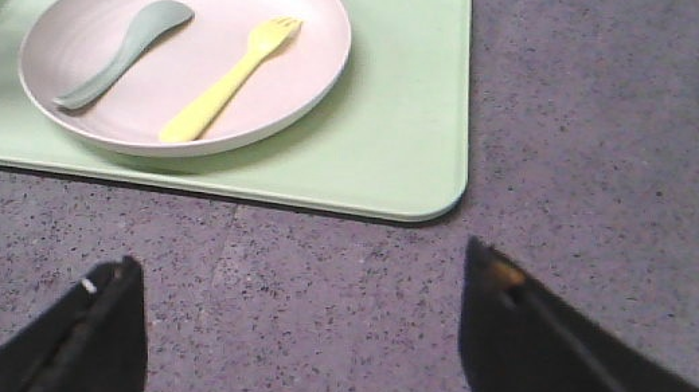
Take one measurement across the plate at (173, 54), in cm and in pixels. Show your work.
True size ≈ 22.0 cm
Endpoints: (19, 54), (348, 54)
Size in the image = 348 − 19 = 329 px
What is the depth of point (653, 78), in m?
0.458
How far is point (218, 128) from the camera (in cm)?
42.5
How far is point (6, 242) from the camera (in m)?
0.374
